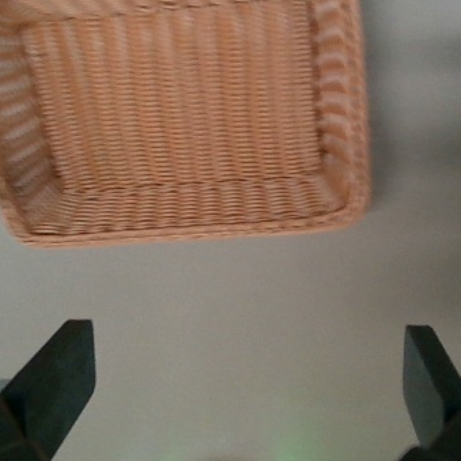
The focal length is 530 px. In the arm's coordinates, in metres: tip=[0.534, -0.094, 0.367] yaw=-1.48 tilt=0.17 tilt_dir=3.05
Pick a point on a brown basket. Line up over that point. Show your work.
Brown basket: at (162, 99)
Spot straight below the gripper: (283, 124)
Error right in the image ≈ -0.117 m
Error up in the image ≈ 0.026 m
Image right, in the arm's axes = (cos(yaw), sin(yaw)) = (cos(-1.48), sin(-1.48)) = (0.091, -0.996)
Image up, in the arm's axes = (-sin(yaw), cos(yaw)) = (0.996, 0.091)
Move = error right × image right + error up × image up = -0.117 × (0.091, -0.996) + 0.026 × (0.996, 0.091) = (0.015, 0.119) m
New position = tip + move = (0.534, -0.094) + (0.015, 0.119) = (0.549, 0.025) m
Length of the move = √(0.015² + 0.119²) = 0.120 m
Already lined up (within 0.02 m)? 0.120 ≥ 0.02, so no
